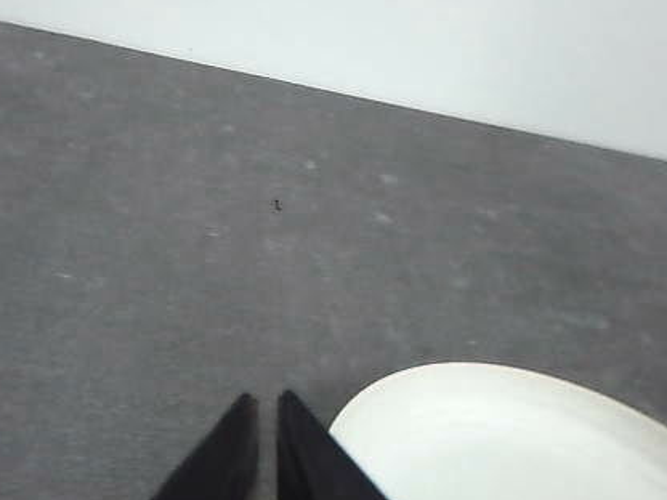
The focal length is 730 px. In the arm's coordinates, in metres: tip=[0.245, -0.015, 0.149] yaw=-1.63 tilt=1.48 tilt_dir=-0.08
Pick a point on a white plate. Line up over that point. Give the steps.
White plate: at (545, 497)
Spot straight below the gripper: below the image
Offset right in the image: about 0.144 m
Offset up in the image: about 0.132 m
Image right, in the arm's axes = (cos(yaw), sin(yaw)) = (cos(-1.63), sin(-1.63)) = (-0.059, -0.998)
Image up, in the arm's axes = (-sin(yaw), cos(yaw)) = (0.998, -0.059)
Move = offset right * image right + offset up * image up = 0.144 * (-0.059, -0.998) + 0.132 * (0.998, -0.059) = (0.123, -0.151) m
Goal = tip + move = (0.245, -0.015) + (0.123, -0.151) = (0.368, -0.166) m
Distance to move = sqrt(0.123^2 + (-0.151)^2) = 0.195 m
Already lined up (within 0.02 m)? 0.195 >= 0.02, so no
